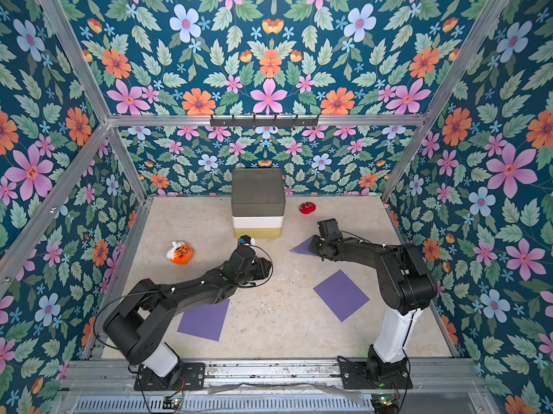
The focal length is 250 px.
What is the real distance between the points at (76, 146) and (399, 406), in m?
1.235
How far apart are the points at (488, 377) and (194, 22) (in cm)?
133.1
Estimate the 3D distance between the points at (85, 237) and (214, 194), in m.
0.581
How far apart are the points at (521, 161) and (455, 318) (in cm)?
52.8
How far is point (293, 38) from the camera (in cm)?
75.7
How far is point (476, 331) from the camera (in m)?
0.774
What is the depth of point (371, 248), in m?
0.624
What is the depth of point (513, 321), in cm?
66.2
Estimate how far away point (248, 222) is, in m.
0.994
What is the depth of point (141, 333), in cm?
44.4
